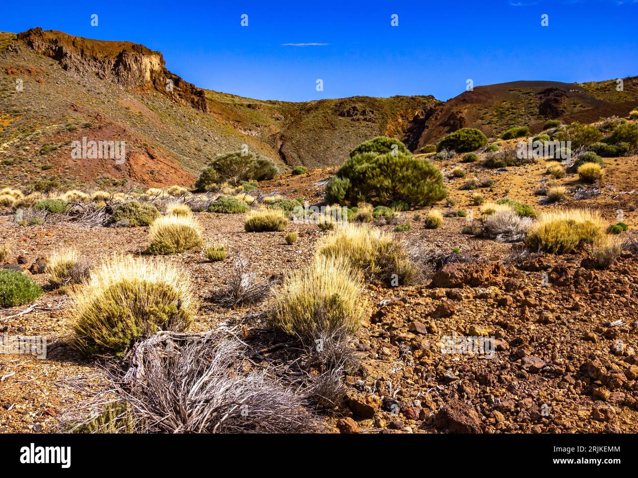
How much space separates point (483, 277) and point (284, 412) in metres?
3.34

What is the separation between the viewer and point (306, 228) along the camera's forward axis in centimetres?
1006

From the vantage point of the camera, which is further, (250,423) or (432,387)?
(432,387)

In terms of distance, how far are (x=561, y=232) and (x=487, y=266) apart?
6.08 ft

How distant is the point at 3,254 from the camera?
6.97 m

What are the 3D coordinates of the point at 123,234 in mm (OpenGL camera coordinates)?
(-4677, 102, -9570)

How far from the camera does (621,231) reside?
748 cm

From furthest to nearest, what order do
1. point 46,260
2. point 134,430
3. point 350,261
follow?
point 46,260 → point 350,261 → point 134,430

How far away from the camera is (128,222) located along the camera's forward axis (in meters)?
10.9

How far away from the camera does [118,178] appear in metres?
28.4

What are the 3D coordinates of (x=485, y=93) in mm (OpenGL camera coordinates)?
(22855, 20003, -54582)

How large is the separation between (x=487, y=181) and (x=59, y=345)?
1534 cm

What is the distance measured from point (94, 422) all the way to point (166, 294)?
1.57 m

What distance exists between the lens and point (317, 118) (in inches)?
2549

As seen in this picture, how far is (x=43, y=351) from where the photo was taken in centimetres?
330

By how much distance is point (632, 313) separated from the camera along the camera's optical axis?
12.4ft

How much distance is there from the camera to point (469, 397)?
9.58 ft

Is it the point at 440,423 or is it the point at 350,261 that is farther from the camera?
the point at 350,261

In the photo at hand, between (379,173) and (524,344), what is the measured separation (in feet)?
38.4

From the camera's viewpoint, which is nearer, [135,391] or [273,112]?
[135,391]

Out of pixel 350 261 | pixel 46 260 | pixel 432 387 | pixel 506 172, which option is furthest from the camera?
pixel 506 172

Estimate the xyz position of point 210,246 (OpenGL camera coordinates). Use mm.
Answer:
(-1840, -132, -6795)
